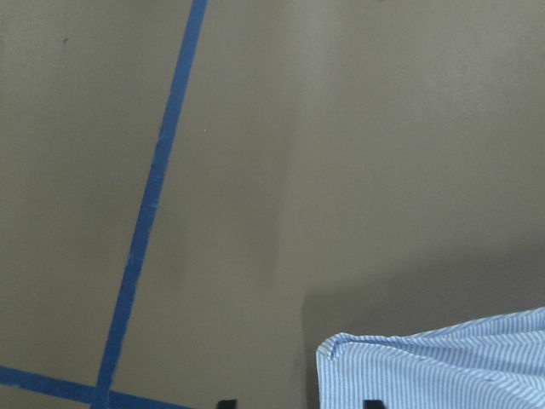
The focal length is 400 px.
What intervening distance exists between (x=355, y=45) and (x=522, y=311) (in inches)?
7.75

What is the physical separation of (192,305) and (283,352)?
2.37 inches

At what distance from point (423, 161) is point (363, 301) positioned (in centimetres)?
9.6

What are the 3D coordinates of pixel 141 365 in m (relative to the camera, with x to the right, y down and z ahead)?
(-0.077, 0.093, 0.232)

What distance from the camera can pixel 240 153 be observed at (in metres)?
0.251

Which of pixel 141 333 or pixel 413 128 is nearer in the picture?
pixel 141 333

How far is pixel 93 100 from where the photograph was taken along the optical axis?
25.4cm

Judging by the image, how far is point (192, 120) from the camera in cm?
25.3

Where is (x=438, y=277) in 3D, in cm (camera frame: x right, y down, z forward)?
(10.1, 4.3, 24.1)

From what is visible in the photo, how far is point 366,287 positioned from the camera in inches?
9.44

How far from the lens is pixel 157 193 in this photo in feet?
0.808

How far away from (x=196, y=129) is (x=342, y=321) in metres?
0.149

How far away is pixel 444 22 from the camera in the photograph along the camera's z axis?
26.6 cm

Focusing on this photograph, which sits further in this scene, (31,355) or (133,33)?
(133,33)

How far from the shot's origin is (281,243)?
243 mm

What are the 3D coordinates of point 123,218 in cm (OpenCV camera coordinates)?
(-9.2, 0.7, 24.4)

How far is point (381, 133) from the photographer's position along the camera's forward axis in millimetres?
254

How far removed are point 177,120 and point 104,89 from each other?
0.172 feet

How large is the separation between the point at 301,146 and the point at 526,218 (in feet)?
0.486

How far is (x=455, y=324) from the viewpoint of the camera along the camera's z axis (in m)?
0.237
